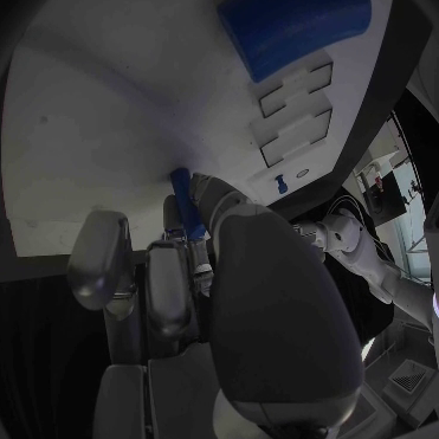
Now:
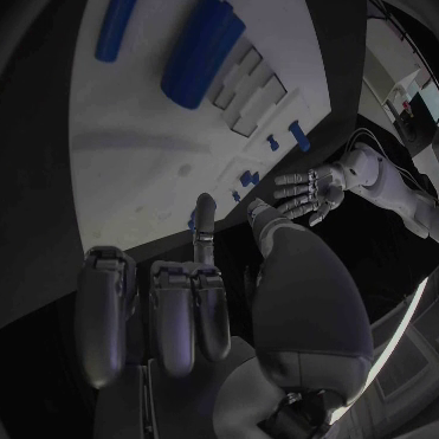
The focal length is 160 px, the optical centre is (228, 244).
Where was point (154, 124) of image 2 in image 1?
[168, 82]
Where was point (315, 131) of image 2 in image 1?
[309, 186]
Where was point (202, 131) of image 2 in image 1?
[220, 134]
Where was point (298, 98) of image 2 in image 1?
[320, 148]
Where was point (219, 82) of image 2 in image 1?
[276, 79]
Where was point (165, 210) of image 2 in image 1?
[134, 220]
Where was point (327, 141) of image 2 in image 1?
[312, 197]
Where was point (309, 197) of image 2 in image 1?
hidden
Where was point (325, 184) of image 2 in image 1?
[309, 240]
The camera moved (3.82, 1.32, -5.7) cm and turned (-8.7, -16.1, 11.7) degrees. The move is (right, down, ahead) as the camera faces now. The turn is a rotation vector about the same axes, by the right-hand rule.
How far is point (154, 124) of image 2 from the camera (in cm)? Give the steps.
Match in image 1: (168, 82)
Lens distortion: too large to triangulate
Estimated depth ~ 12.1 cm
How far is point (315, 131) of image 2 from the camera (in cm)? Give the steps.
Match in image 1: (309, 186)
Lens distortion: too large to triangulate
Estimated depth ~ 30.8 cm
